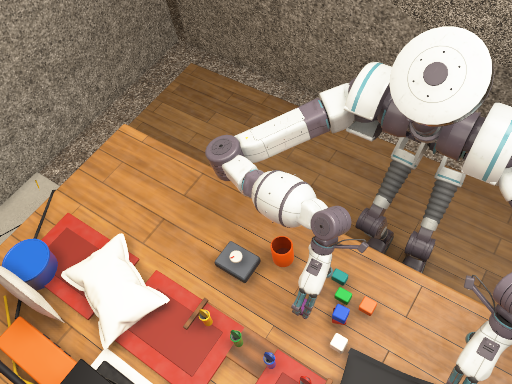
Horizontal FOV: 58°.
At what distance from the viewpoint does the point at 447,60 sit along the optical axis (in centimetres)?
112.8

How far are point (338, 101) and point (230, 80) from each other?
6.069 ft

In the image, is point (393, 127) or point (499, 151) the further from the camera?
point (393, 127)

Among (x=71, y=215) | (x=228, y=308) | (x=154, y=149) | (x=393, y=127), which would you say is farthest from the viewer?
(x=154, y=149)

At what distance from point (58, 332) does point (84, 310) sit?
106 mm

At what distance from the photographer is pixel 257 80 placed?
314.4cm

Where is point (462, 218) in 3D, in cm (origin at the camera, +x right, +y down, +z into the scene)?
(106.7, 13.7, 240.2)

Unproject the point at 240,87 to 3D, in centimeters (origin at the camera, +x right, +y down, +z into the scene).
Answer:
(-10.4, -70.1, 311.9)

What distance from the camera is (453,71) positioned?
111.9 centimetres

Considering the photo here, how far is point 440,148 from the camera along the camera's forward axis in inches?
53.18

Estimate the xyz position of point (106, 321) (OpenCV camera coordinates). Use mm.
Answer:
(-470, 407, 1461)

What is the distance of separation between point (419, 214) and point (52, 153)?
2.231m

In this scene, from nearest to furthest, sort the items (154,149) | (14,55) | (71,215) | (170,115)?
(71,215), (154,149), (14,55), (170,115)

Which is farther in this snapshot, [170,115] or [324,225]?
[170,115]

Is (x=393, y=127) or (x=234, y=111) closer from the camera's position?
(x=393, y=127)

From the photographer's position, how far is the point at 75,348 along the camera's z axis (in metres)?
1.499

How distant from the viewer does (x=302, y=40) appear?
2.731 meters

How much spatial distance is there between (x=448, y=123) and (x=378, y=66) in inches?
13.39

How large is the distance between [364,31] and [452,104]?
144.7 centimetres

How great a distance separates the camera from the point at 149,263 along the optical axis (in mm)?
1640

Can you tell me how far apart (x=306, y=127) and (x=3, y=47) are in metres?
1.809

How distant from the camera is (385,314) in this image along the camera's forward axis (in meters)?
1.449

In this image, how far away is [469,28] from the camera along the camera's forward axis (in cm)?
207.9
